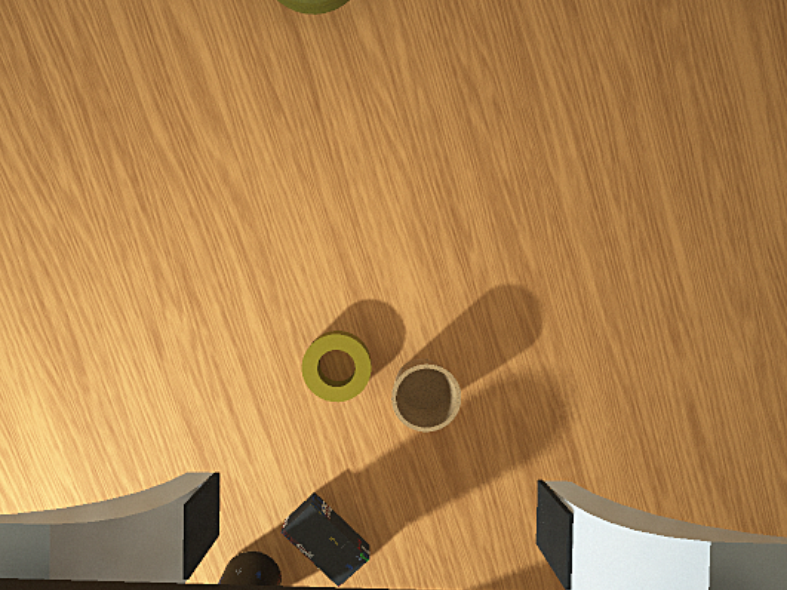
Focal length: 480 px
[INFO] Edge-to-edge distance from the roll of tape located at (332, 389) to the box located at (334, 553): 0.092 m
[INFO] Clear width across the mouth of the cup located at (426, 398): 0.048 m
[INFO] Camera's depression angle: 85°
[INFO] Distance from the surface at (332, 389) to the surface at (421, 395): 0.078 m
